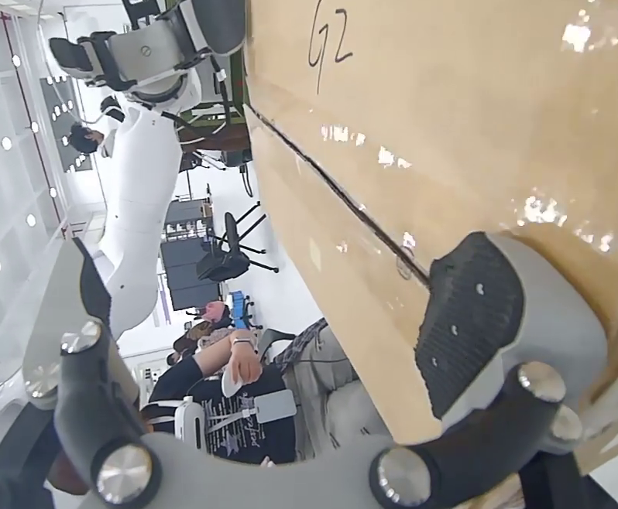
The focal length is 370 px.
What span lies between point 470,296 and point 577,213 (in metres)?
0.028

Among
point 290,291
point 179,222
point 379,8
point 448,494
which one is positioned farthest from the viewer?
point 179,222

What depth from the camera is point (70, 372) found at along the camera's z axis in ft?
0.237

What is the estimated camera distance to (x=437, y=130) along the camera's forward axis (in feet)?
0.368

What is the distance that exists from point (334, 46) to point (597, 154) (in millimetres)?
125

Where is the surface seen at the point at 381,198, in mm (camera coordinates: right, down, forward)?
(29, -23, 152)

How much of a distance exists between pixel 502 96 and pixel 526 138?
0.041ft

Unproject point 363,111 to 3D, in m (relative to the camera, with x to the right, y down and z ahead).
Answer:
(0.022, -0.058, 0.149)

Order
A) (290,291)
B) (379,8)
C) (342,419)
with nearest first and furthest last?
1. (379,8)
2. (342,419)
3. (290,291)

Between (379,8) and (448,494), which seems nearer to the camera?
(448,494)

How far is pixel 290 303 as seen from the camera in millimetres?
3255

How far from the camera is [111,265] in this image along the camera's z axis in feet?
1.666

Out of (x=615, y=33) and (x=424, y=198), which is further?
(x=424, y=198)

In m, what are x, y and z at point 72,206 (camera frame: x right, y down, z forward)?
(-4.253, -0.838, 6.278)

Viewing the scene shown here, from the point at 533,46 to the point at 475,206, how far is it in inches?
1.67

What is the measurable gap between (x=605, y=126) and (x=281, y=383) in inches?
44.32

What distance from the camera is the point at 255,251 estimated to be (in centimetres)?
387.4

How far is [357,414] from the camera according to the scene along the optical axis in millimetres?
983

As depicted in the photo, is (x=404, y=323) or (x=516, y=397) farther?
(x=404, y=323)

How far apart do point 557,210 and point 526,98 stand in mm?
26

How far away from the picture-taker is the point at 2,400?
51.5 cm

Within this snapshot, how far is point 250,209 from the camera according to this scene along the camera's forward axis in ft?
12.118

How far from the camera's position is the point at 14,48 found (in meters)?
5.511
